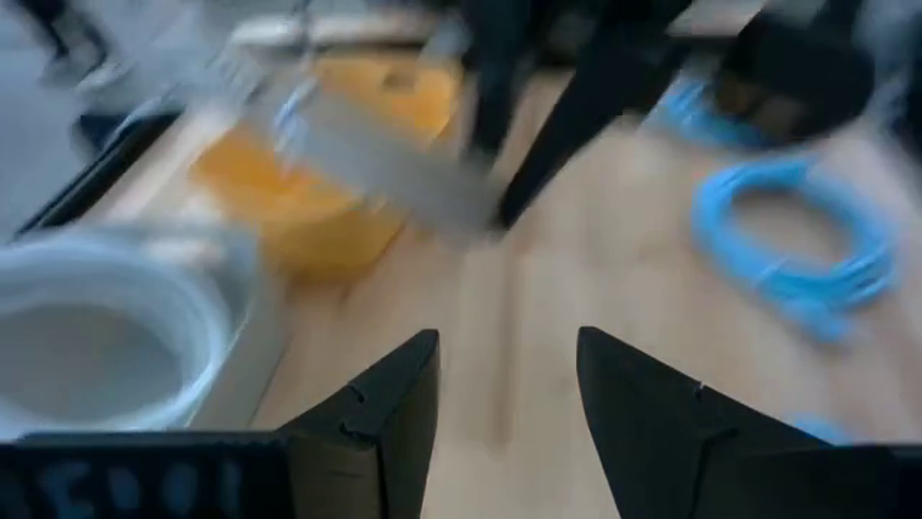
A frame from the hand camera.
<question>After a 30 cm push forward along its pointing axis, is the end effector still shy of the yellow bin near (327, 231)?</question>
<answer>no</answer>
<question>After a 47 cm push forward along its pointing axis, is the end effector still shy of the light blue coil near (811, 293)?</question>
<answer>no</answer>
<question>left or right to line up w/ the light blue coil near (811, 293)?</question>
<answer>I'd say right.</answer>
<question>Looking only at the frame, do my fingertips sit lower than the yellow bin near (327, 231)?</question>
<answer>Yes.</answer>
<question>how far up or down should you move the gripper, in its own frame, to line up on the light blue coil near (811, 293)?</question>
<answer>Move 7.2 cm down.</answer>
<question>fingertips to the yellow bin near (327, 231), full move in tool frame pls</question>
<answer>Shift 10.2 cm left, 3.0 cm down and 20.1 cm forward.</answer>
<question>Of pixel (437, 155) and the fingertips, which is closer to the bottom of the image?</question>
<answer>The fingertips are nearer the bottom of the image than pixel (437, 155).</answer>
